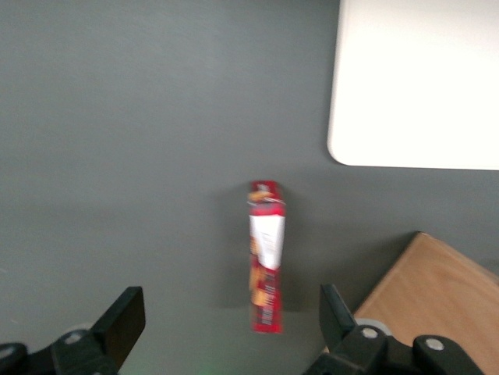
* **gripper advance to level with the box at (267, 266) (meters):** 0.235
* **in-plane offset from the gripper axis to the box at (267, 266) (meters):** 0.034 right; 0.089 down
